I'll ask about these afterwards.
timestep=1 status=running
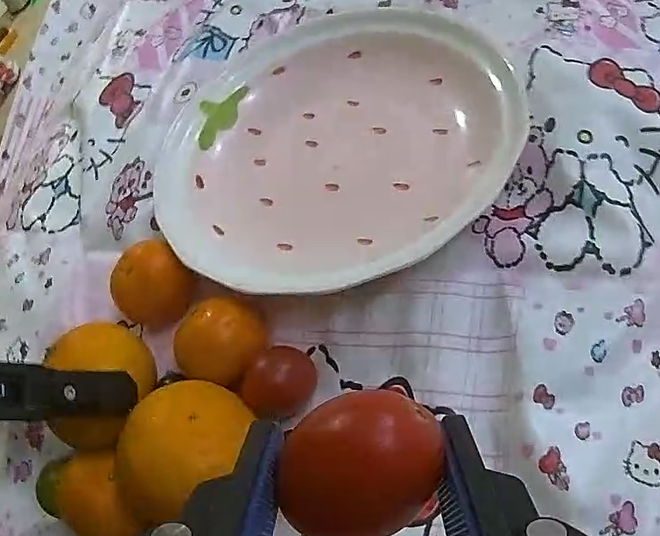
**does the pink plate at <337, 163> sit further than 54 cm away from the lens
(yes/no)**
no

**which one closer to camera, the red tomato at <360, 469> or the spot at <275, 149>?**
red tomato at <360, 469>

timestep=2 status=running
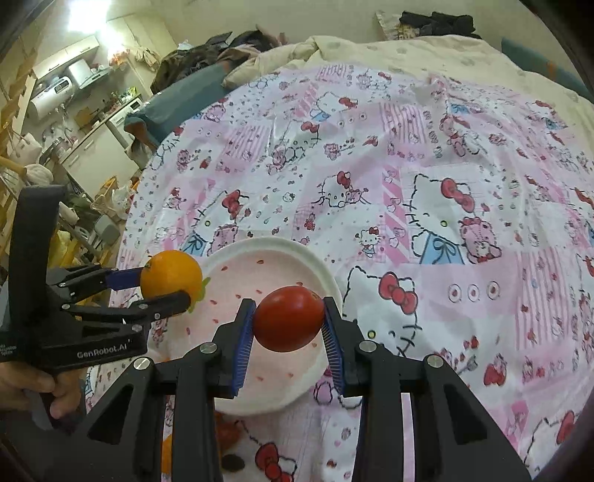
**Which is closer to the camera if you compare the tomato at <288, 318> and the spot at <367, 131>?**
tomato at <288, 318>

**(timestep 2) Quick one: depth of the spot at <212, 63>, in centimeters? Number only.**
59.2

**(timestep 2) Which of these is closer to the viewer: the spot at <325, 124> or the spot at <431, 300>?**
spot at <431, 300>

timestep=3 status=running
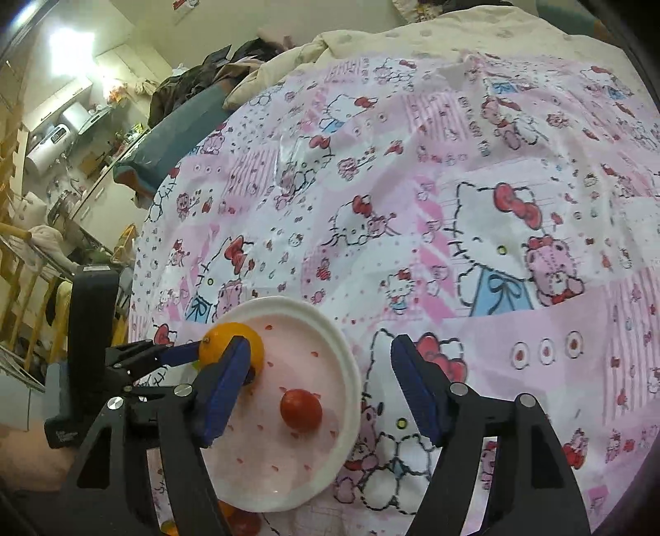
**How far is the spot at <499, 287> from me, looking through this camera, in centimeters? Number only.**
15.5

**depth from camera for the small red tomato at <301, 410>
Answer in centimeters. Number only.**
16.0

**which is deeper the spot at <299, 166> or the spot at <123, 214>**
spot at <123, 214>

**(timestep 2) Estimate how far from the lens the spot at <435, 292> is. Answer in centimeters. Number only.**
18.1

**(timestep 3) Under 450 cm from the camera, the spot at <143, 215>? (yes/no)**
yes

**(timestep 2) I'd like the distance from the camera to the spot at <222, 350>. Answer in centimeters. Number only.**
7.4

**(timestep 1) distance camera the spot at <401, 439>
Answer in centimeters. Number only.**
9.7

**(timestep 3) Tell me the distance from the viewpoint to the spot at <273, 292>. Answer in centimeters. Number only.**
25.5

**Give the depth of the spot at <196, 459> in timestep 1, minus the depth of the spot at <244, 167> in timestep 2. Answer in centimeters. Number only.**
-22.5

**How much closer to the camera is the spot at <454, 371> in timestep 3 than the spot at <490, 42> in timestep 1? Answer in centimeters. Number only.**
12.3

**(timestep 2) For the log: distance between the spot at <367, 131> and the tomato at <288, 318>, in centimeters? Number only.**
35.1

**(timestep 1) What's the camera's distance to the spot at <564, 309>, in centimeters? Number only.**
19.6

